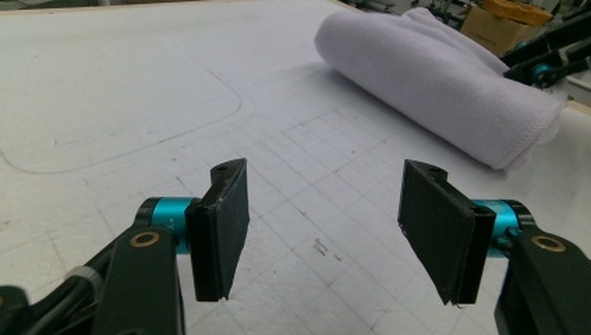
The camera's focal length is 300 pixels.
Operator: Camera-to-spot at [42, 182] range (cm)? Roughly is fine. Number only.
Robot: 15
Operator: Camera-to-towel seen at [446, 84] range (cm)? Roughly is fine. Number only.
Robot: 22
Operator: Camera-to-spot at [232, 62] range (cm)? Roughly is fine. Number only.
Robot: 28
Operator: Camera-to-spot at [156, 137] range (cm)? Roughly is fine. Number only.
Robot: 19
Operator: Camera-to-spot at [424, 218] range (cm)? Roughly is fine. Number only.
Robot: 9
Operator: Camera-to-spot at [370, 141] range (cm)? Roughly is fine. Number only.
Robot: 22
